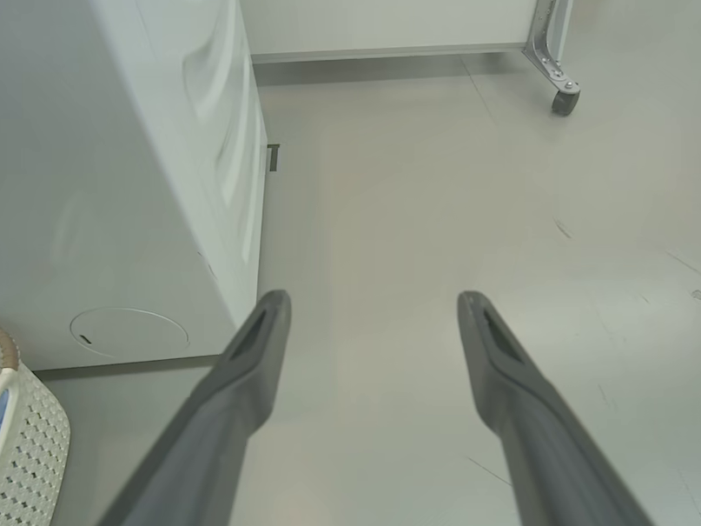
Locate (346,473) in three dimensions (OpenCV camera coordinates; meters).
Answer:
(-0.005, 0.218, 0.421)

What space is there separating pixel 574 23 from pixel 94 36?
1392 mm

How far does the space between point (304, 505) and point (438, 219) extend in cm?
46.0

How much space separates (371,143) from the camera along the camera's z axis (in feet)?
2.78

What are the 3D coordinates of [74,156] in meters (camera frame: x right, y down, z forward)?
(-0.182, -0.070, 0.284)

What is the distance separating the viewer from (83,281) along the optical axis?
369mm

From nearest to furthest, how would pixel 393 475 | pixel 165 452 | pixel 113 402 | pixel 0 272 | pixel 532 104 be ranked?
pixel 165 452 → pixel 0 272 → pixel 393 475 → pixel 113 402 → pixel 532 104

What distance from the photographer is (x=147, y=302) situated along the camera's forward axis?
401mm

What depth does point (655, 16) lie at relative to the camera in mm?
1278

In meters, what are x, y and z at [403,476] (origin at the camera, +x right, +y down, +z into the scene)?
(0.055, 0.220, 0.417)

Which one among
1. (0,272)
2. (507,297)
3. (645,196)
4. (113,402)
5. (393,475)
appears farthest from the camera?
(645,196)

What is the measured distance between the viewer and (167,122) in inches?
12.11

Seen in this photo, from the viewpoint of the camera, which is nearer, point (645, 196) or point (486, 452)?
point (486, 452)

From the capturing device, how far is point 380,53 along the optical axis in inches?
37.06

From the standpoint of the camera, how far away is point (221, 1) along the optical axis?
52.3 cm

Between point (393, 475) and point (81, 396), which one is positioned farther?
point (81, 396)

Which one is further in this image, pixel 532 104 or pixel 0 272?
pixel 532 104

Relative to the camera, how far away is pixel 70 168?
29.0 cm

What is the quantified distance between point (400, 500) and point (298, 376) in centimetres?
18.1

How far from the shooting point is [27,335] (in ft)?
1.36

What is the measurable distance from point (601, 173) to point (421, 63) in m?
0.54

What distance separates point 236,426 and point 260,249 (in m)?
0.56

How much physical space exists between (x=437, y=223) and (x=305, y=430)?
38.4 centimetres
